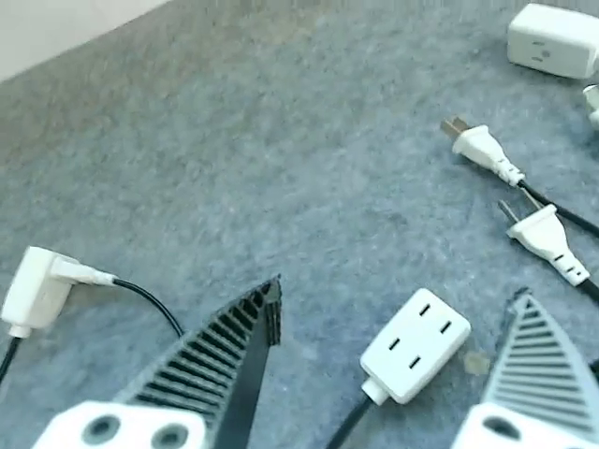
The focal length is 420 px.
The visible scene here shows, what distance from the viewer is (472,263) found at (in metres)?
0.223

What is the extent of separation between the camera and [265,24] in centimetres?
35.6

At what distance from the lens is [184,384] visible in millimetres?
88

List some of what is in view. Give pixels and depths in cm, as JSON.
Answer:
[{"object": "white outlet socket", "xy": [412, 347], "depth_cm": 19.6}]

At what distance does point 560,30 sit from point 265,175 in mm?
192

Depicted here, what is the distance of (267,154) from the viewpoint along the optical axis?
11.63 inches

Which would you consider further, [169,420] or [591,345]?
[591,345]

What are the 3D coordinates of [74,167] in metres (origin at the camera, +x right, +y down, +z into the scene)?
(-0.181, -0.048, 0.346)

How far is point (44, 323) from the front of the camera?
275 millimetres

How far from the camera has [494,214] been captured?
0.757 feet

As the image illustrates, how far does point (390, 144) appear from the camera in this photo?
269mm

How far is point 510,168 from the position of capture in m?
0.230

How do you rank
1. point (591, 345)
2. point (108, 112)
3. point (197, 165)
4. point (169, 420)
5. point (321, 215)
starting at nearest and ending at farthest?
point (169, 420) < point (591, 345) < point (321, 215) < point (197, 165) < point (108, 112)

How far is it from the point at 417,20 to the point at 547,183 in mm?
157

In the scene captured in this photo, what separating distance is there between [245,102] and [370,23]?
0.364ft

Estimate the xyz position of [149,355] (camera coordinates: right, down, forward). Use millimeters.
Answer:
(-89, 77, 254)

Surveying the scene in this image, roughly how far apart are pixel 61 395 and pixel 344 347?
0.583 feet

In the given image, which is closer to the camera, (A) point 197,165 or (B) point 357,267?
(B) point 357,267
